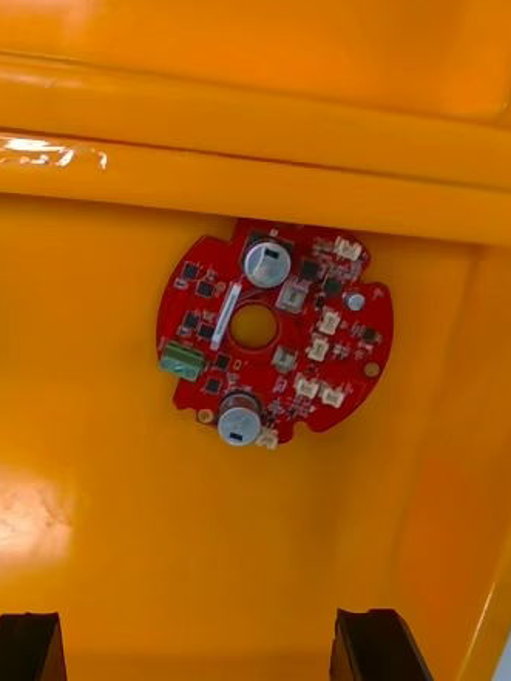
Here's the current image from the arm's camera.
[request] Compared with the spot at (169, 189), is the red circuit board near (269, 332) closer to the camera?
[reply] no
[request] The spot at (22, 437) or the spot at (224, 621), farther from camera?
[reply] the spot at (224, 621)
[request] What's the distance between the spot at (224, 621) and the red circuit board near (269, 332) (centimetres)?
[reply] 15 centimetres
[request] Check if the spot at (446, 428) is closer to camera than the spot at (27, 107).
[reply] no
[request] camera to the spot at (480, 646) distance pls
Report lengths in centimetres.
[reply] 24 centimetres
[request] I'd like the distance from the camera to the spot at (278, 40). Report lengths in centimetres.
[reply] 21 centimetres
